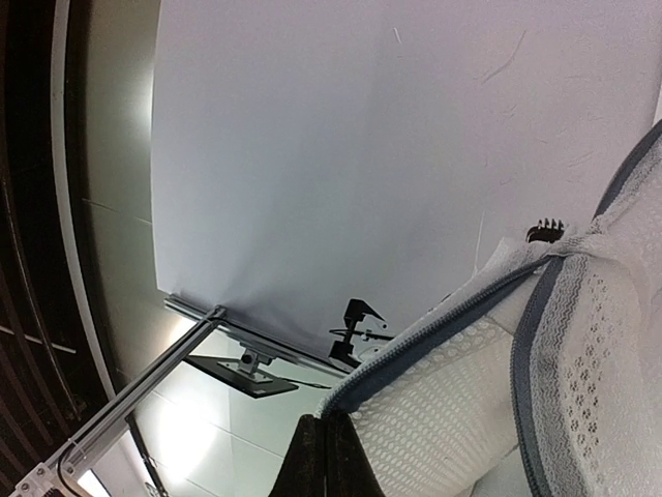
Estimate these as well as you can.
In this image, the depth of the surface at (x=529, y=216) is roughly 0.530 m.
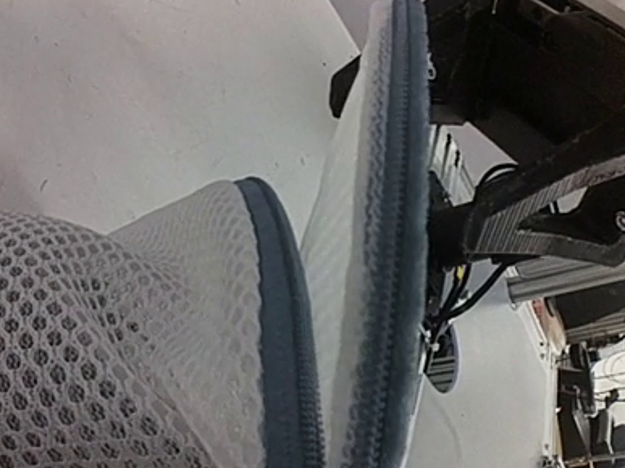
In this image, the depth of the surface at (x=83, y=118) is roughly 0.282 m.
